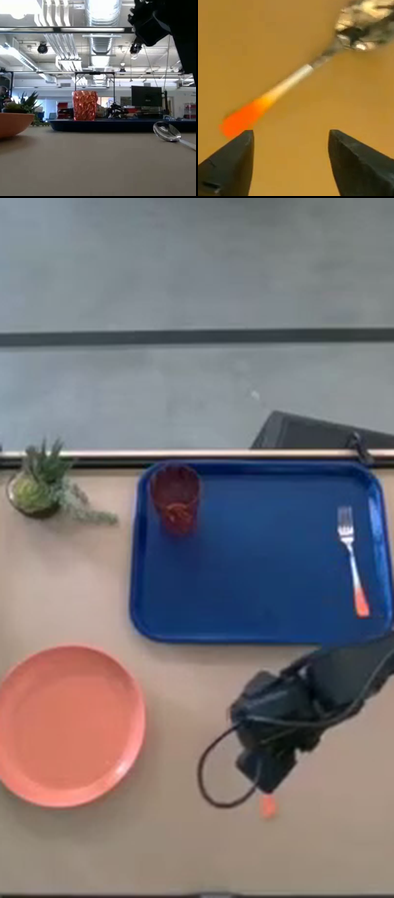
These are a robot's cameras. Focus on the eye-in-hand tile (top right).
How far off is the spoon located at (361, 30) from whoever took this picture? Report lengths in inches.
6.2
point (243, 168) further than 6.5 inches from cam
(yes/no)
no
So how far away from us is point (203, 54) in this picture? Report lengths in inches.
7.7
